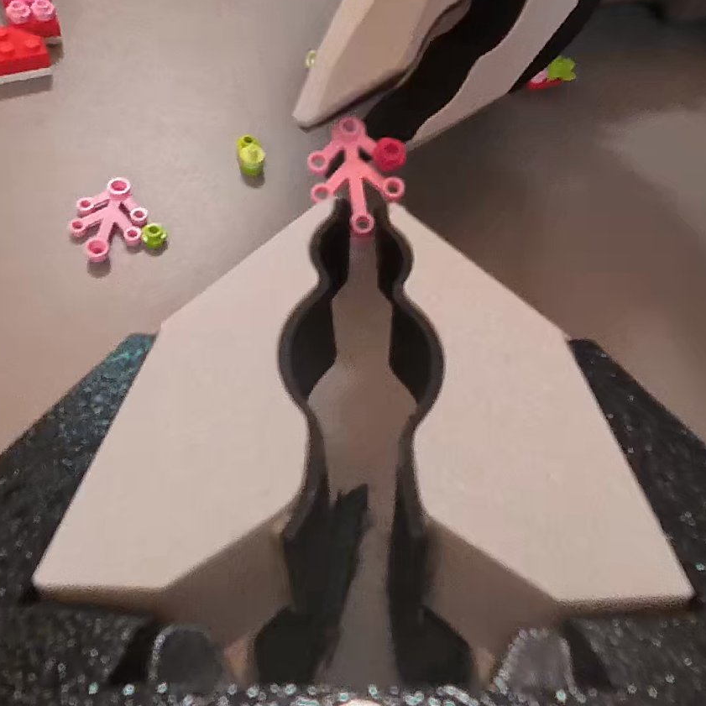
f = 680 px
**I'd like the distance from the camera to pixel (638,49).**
Roughly 306 mm from the viewpoint.

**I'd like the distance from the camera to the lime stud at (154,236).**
Roughly 202 mm from the viewpoint.

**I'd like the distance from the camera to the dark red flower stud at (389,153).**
Roughly 149 mm from the viewpoint.

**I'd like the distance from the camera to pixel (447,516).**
Roughly 73 mm from the viewpoint.

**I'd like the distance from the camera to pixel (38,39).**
Roughly 219 mm from the viewpoint.

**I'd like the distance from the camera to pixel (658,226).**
Roughly 253 mm from the viewpoint.

